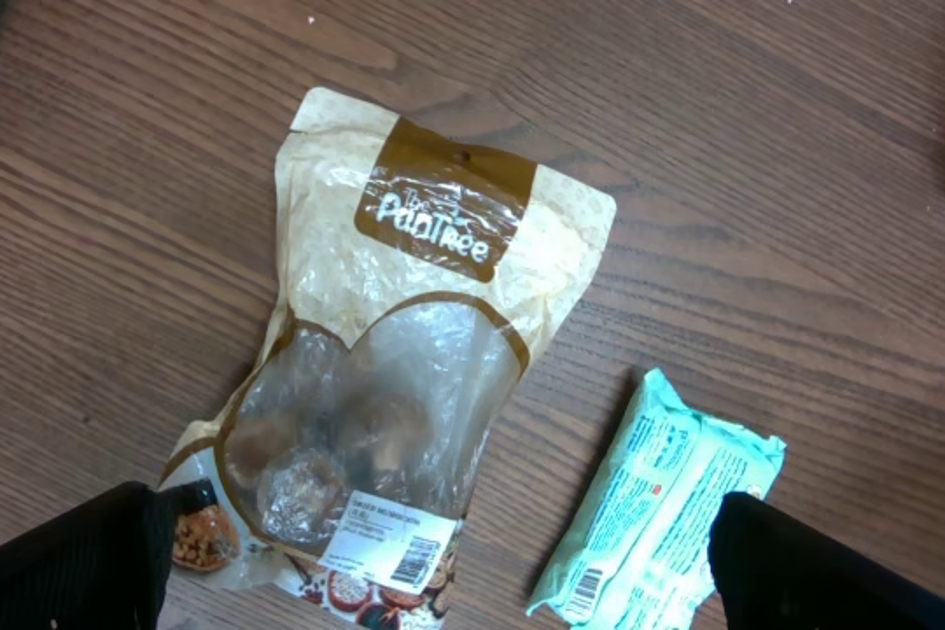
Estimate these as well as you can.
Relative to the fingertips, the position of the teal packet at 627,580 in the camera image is lower.
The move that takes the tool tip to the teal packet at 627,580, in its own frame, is 9.0 centimeters to the right, 15.5 centimeters down and 11.2 centimeters forward.
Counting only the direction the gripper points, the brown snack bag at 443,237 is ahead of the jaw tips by 17.2 centimeters.
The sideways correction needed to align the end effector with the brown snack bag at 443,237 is 0.4 centimeters to the right.
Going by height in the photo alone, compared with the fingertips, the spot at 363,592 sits lower.
